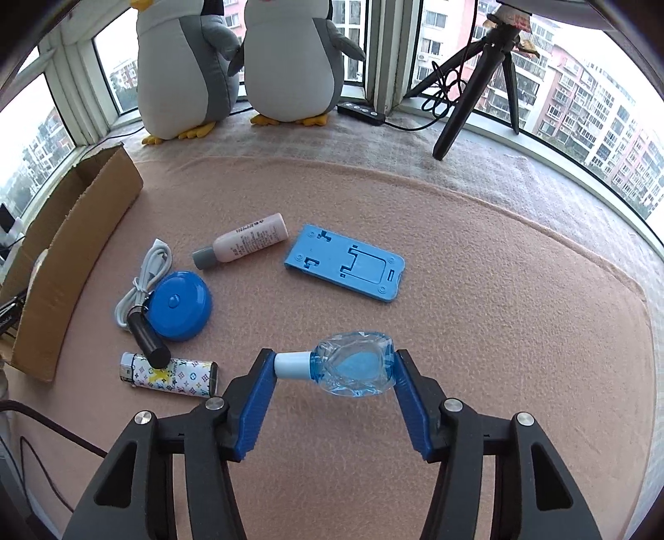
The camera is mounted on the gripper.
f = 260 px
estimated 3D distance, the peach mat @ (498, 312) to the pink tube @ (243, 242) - 190 millimetres
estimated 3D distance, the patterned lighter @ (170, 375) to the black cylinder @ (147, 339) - 27 millimetres
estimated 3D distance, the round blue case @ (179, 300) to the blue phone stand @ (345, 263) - 116 millimetres
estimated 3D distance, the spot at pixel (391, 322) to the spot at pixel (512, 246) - 142 millimetres
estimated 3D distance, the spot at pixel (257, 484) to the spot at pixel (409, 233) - 203 millimetres
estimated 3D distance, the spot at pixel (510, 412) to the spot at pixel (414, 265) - 126 millimetres
